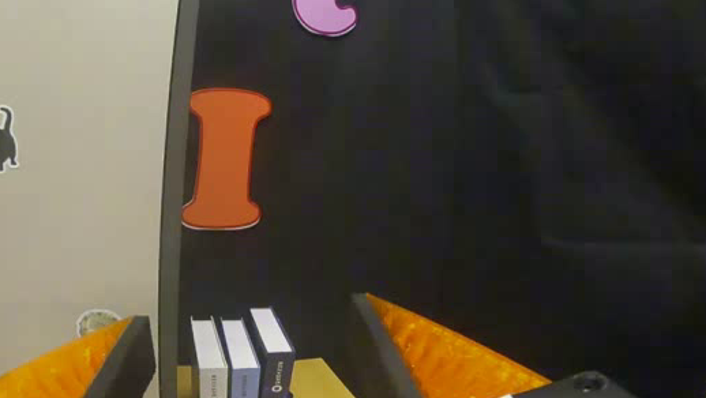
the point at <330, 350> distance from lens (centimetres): 95.1
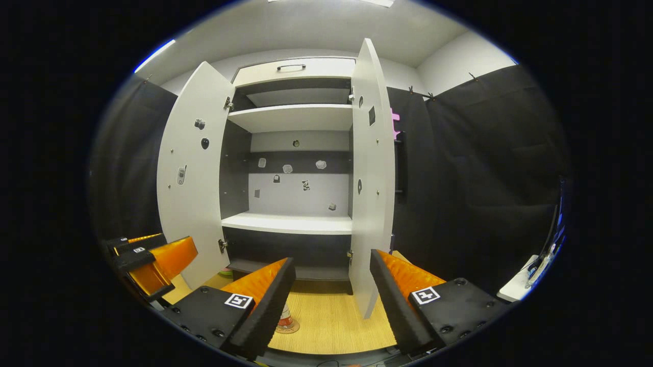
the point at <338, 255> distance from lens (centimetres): 67.6
